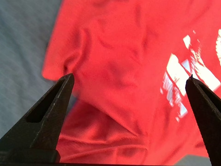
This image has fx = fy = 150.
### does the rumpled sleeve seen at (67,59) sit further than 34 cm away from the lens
no

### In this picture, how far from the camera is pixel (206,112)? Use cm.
Its depth is about 8.4 cm.

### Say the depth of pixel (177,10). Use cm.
Depth: 18.7 cm.

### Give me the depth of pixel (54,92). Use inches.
It's 3.7 in away.

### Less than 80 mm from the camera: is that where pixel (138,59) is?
no

